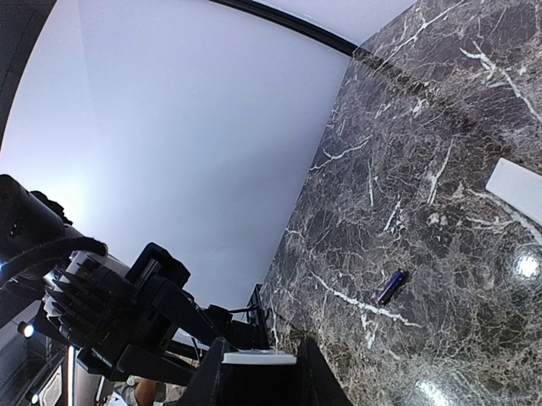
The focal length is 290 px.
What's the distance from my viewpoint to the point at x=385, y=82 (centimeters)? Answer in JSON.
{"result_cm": 43.4}
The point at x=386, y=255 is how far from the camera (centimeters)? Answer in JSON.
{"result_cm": 29.2}
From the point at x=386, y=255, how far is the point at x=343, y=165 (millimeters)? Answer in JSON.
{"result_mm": 248}
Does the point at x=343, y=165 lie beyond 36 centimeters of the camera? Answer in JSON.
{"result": true}
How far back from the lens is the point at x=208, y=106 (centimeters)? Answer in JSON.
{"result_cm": 71.6}
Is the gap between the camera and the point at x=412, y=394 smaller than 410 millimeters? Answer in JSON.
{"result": true}
